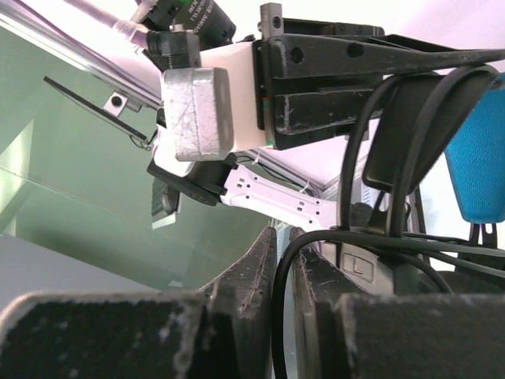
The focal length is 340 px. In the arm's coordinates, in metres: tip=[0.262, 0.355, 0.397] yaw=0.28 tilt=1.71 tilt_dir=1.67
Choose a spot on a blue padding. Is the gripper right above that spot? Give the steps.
Blue padding: at (480, 149)
Where the gripper would land: right of the image
Offset right in the image ≈ 0.069 m (measured parallel to the ground, though from here the point appears left of the landing spot)
Offset up in the image ≈ 0.092 m
Image right, in the arm's axes = (cos(yaw), sin(yaw)) = (cos(0.28), sin(0.28)) = (0.961, 0.276)
Image up, in the arm's axes = (-sin(yaw), cos(yaw)) = (-0.276, 0.961)
Move = offset right × image right + offset up × image up = 0.069 × (0.961, 0.276) + 0.092 × (-0.276, 0.961) = (0.041, 0.107) m
Target = tip + move = (0.262, 0.355) + (0.041, 0.107) = (0.303, 0.462) m
Length of the move = √(0.041² + 0.107²) = 0.115 m
Lined up (within 0.02 m)? 0.115 ≥ 0.02, so no
